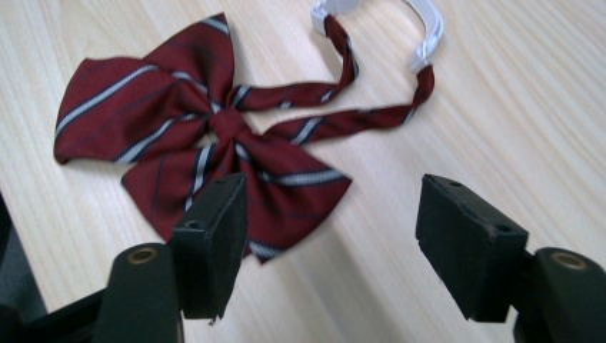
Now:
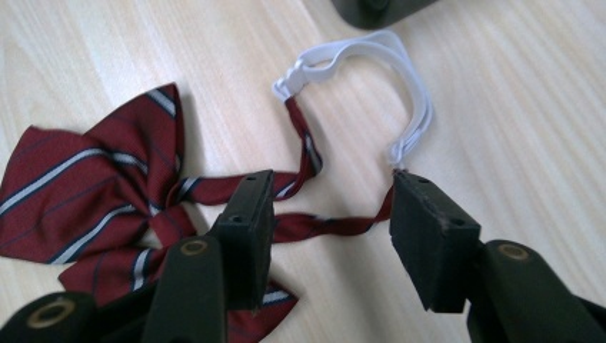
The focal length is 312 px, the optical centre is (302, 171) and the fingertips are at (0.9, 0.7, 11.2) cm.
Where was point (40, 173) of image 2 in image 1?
[98, 91]
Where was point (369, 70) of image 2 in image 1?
[385, 4]
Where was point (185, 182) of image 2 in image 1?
[239, 89]
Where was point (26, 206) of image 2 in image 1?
[88, 116]
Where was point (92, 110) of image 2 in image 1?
[143, 44]
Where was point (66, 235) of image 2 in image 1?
[130, 137]
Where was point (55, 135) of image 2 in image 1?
[111, 62]
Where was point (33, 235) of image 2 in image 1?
[99, 137]
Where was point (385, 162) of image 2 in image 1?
[408, 70]
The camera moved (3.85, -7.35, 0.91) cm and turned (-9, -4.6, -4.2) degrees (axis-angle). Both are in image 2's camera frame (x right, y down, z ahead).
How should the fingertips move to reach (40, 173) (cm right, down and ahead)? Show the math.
In image 1: (98, 91)
Lens distortion: small
Without the rotation = (98, 91) rotated by (9, 4.6, 4.2) degrees = (130, 27)
Disparity in y = 27 - 173 = -146 px
Pixels from centre = 27 - 171 = -144 px
Depth = (focal length * move down - pixels from centre * move ahead) / disparity = (312 * (-7.35) - (-144) * 0.91) / (-146) = (-2293.2 - (-131.04)) / (-146) = -2162.16 / (-146) = 14.8 cm
Right of the camera: about -12.6 cm
Down from the camera: about 0.1 cm
Offset = (right, down, depth) - fingertips = (-12.6, 0.1, 14.8) - (0.9, 0.7, 11.2) = (-13.5, -0.6, 3.6) cm
Is that point where the fingertips would close? no
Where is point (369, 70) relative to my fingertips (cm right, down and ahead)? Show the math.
In image 1: (385, 4)
Lens distortion: small
Without the rotation = (385, 4) rotated by (9, 4.6, 4.2) degrees = (439, -63)
Disparity in y = -63 - 70 = -133 px
Pixels from centre = -63 - 171 = -234 px
Depth = (focal length * move down - pixels from centre * move ahead) / disparity = (312 * (-7.35) - (-234) * 0.91) / (-133) = (-2293.2 - (-212.94)) / (-133) = -2080.26 / (-133) = 15.6 cm
Right of the camera = (x - centre x) * depth / focal length = (369 - 302) * 15.6 / 312 = 3.4 cm
Down from the camera = (y - centre y) * depth / focal length = (70 - 171) * 15.6 / 312 = -5.0 cm
Offset = (right, down, depth) - fingertips = (3.4, -5.0, 15.6) - (0.9, 0.7, 11.2) = (2.5, -5.7, 4.4) cm
Is that point where the fingertips would close? no
